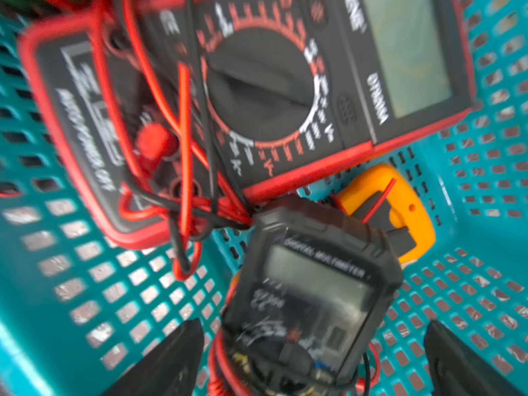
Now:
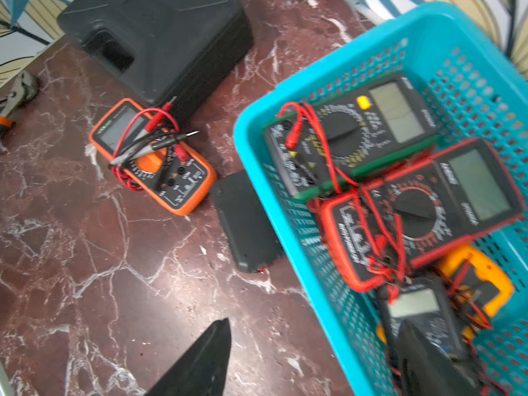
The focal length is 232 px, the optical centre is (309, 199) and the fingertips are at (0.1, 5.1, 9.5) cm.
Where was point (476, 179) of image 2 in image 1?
[403, 21]
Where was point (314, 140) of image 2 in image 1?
out of view
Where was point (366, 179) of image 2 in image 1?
out of view
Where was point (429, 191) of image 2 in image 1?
[302, 39]
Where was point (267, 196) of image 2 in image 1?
out of view
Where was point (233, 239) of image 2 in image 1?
out of view
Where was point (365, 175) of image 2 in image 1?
out of view
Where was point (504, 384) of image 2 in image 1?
[383, 364]
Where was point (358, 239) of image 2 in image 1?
[111, 134]
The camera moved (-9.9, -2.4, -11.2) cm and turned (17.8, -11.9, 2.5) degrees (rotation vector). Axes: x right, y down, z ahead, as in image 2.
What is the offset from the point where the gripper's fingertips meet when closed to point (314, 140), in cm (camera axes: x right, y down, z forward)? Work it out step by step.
Match in image 1: out of view, so can't triangulate
Estimated depth ≈ 21.9 cm
Right of the camera ≈ 0.4 cm
Down from the camera ≈ -5.2 cm
Offset = (right, down, depth) − fingertips = (0.4, -5.2, 21.9) − (0.1, 5.1, 9.5) = (0.3, -10.3, 12.4) cm
Between the fingers? no
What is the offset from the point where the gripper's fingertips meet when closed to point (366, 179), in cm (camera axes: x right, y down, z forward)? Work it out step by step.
Match in image 1: out of view, so can't triangulate
Estimated depth ≈ 23.3 cm
Right of the camera = (x − centre x) × depth ÷ focal length = (366 − 309) × 23.3 ÷ 232 = 5.7 cm
Down from the camera = (y − centre y) × depth ÷ focal length = (179 − 199) × 23.3 ÷ 232 = -2.0 cm
Offset = (right, down, depth) − fingertips = (5.7, -2.0, 23.3) − (0.1, 5.1, 9.5) = (5.6, -7.1, 13.8) cm
Between the fingers? no
